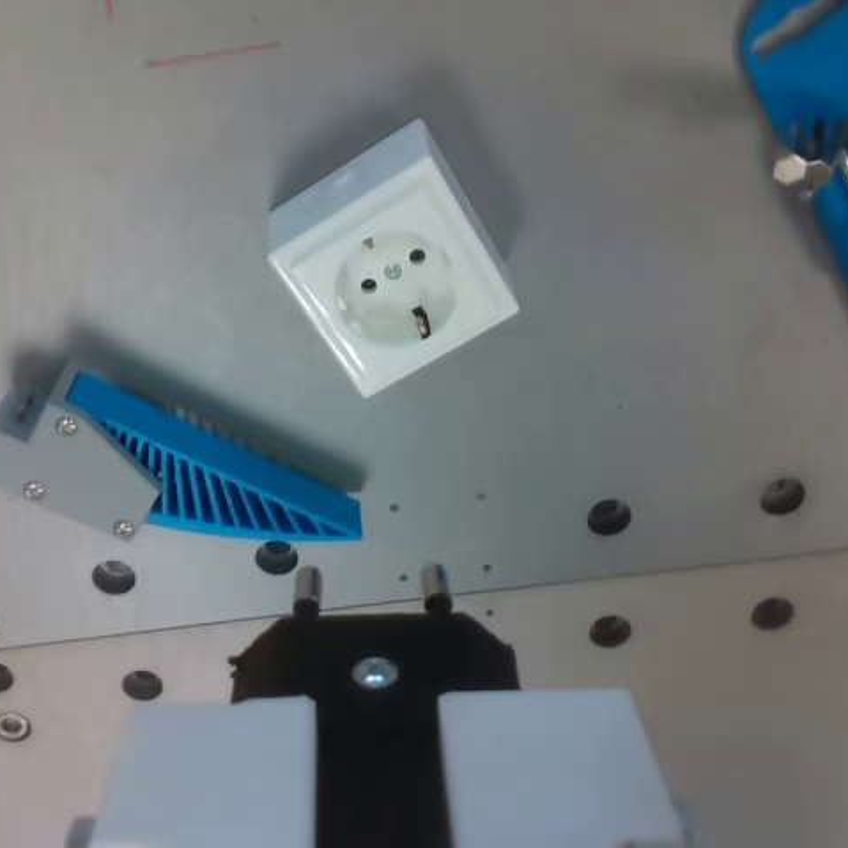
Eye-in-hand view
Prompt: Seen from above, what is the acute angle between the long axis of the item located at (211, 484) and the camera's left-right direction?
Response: 33 degrees

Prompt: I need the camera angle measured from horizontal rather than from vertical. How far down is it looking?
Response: 61 degrees

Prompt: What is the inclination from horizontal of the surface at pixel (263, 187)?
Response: 0 degrees

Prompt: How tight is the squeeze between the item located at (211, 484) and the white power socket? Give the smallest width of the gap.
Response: 0.059m

